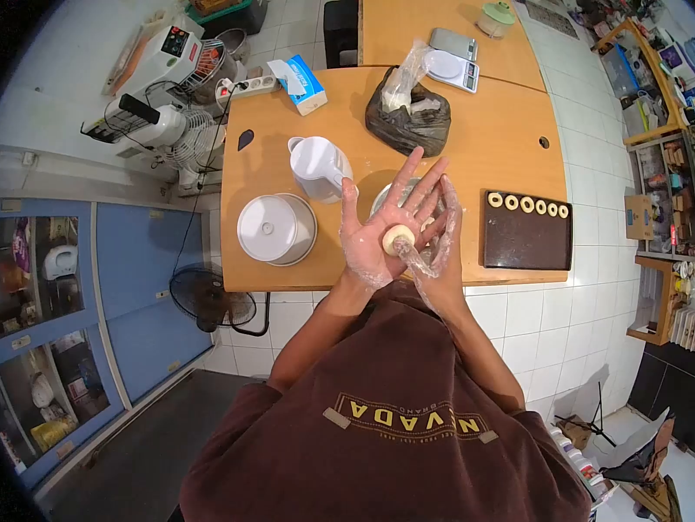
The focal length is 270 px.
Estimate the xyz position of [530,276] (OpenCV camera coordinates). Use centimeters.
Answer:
(59.4, 4.6, 72.7)

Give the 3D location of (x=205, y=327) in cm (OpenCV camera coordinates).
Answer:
(-78.2, 35.0, 128.1)

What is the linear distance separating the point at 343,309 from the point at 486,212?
0.592 meters

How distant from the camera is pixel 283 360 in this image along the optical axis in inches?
15.20

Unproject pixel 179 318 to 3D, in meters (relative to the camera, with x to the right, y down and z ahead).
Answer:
(-0.840, 0.271, 1.110)

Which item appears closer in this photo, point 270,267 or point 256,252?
point 256,252

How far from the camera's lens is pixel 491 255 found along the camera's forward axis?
72.9cm

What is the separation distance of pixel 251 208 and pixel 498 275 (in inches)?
29.02

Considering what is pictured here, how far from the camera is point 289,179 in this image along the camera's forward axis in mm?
772

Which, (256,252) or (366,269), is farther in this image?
(256,252)

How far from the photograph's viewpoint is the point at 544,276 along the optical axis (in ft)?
2.371

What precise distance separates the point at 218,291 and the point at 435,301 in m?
1.239

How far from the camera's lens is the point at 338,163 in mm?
569

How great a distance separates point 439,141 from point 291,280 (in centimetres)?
60.6

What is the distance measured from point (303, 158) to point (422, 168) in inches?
14.94

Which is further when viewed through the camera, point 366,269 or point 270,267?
point 270,267

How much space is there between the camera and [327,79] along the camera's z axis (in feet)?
2.462

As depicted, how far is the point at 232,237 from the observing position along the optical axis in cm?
80.0

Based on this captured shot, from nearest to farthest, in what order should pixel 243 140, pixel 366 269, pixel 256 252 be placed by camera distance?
pixel 366 269 → pixel 256 252 → pixel 243 140

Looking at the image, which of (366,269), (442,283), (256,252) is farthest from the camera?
(256,252)

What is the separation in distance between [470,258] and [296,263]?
1.728 feet

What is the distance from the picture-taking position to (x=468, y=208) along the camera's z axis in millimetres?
735

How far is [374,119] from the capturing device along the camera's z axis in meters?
0.692
